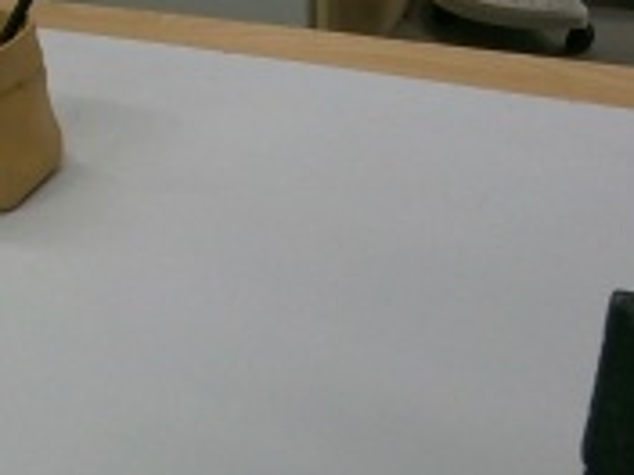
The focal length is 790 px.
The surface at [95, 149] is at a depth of 0.40 m.
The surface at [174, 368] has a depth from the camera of 0.28 m.
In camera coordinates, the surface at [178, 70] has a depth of 0.48 m.
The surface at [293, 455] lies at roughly 0.25 m from the camera.
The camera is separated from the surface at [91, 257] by 0.33 m.
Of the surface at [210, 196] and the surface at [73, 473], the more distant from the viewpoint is the surface at [210, 196].
